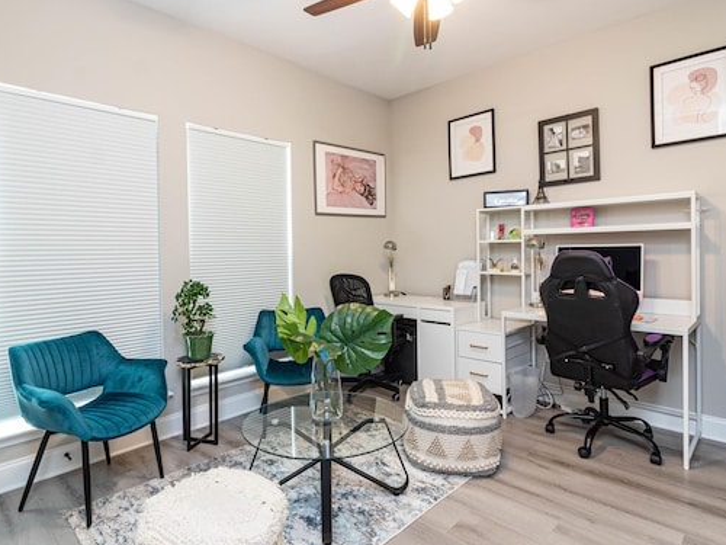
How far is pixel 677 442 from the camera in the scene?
2.82 meters

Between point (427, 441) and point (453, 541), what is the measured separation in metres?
0.61

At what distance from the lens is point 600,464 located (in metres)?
2.55

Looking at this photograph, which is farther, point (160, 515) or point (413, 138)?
point (413, 138)

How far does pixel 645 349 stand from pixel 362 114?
3.14 meters

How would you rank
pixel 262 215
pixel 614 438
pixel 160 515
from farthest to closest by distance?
pixel 262 215
pixel 614 438
pixel 160 515

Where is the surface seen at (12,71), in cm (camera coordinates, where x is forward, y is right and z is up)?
(228, -191, 109)

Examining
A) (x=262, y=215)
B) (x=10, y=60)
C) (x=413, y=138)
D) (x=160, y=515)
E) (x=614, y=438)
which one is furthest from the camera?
(x=413, y=138)

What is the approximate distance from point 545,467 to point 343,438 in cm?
125

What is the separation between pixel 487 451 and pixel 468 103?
9.73 ft

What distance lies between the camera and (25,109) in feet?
7.66

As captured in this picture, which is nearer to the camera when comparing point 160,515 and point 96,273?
point 160,515

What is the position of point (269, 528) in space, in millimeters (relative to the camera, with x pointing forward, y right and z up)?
(1418, -306, -827)

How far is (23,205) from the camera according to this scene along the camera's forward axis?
2339mm

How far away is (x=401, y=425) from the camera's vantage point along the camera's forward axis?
2242 millimetres

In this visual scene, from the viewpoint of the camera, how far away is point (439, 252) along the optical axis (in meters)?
4.26

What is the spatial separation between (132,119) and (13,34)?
70 centimetres

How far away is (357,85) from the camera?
4136 millimetres

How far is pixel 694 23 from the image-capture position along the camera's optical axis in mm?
2809

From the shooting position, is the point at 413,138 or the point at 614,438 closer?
the point at 614,438

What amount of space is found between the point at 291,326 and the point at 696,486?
2247mm

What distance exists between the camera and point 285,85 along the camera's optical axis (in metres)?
3.60

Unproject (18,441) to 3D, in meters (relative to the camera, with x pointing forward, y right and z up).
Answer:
(2.32, -1.87, -0.91)
